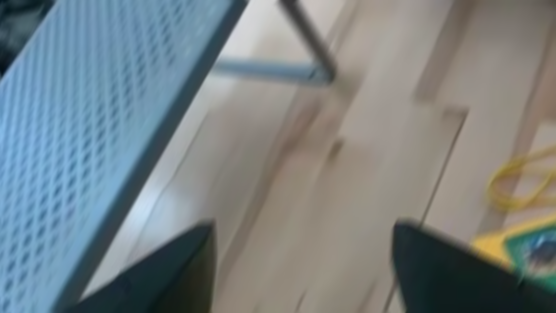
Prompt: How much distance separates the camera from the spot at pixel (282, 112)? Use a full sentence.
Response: The camera is separated from the spot at pixel (282, 112) by 387 mm.

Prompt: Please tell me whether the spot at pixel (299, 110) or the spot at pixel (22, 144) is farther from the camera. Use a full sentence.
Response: Of the spot at pixel (299, 110) and the spot at pixel (22, 144), the camera is farther from the spot at pixel (299, 110).

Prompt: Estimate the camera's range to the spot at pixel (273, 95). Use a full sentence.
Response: From the viewpoint of this photo, the spot at pixel (273, 95) is 401 mm away.

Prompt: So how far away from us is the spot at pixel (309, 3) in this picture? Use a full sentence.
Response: From the viewpoint of this photo, the spot at pixel (309, 3) is 438 mm away.

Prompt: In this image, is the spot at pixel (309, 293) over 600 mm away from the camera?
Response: nope

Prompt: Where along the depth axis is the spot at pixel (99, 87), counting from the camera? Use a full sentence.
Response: The estimated depth of the spot at pixel (99, 87) from the camera is 284 mm.

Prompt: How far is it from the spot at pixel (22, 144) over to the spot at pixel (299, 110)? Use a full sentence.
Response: A string stretched from the spot at pixel (22, 144) to the spot at pixel (299, 110) would measure 212 mm.

